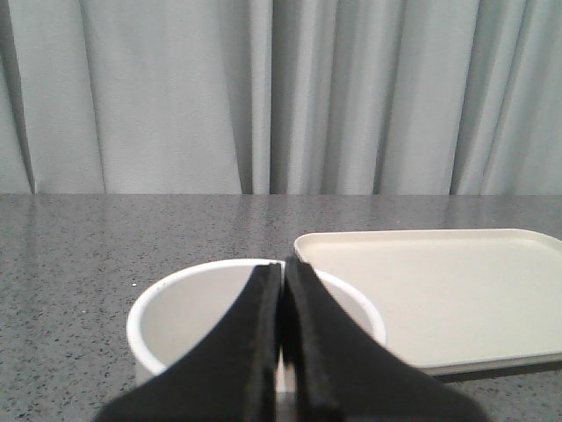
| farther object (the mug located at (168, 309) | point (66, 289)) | Point (66, 289) |
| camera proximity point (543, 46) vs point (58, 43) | Point (58, 43) |
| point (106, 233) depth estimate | 465 mm |
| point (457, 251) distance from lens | 467 mm |
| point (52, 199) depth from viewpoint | 563 mm |
